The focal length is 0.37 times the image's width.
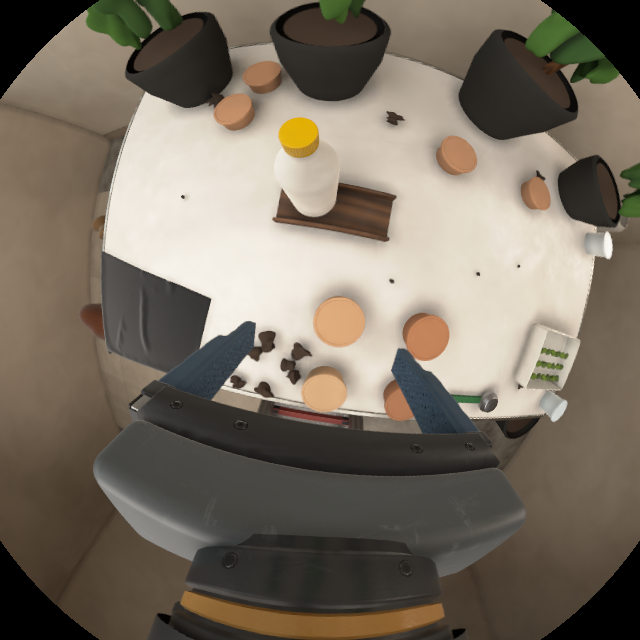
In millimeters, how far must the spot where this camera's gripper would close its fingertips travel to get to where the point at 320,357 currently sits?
347

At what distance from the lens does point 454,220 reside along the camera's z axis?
1.473 feet

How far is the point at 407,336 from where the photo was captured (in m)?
0.468

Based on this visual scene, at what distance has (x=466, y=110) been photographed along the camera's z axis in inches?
13.57

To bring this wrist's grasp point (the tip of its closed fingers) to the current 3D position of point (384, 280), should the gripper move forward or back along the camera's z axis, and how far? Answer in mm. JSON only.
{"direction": "forward", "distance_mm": 288}

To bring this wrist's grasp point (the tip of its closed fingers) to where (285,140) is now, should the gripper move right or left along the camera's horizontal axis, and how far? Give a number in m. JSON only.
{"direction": "left", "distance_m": 0.037}

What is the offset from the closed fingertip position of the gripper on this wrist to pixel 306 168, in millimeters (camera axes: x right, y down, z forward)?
(-20, -191, 13)

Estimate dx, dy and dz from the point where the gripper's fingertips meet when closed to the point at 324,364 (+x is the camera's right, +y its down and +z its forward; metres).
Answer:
(0.006, 0.081, 0.346)

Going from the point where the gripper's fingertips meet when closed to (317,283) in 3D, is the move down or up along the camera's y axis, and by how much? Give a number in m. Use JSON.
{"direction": "up", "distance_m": 0.104}

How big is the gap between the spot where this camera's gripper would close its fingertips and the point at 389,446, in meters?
0.142

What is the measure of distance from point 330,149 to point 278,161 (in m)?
0.064

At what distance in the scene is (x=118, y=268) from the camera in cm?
50.2

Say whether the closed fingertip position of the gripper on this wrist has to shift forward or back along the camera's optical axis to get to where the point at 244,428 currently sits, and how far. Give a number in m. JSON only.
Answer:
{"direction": "back", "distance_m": 0.142}

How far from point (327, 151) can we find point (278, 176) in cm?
6.8

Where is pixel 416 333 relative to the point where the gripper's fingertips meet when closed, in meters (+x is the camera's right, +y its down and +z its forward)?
(0.199, 0.004, 0.260)

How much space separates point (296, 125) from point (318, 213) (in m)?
0.230

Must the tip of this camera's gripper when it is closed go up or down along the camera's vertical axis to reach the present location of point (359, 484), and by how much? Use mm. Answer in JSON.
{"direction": "down", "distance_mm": 18}

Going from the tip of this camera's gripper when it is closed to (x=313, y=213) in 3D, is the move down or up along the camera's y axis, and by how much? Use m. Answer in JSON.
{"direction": "up", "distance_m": 0.215}

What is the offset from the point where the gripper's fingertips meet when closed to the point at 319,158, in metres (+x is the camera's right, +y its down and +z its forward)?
(-0.006, -0.202, 0.008)

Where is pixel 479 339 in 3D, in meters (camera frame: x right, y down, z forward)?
(0.424, 0.052, 0.522)
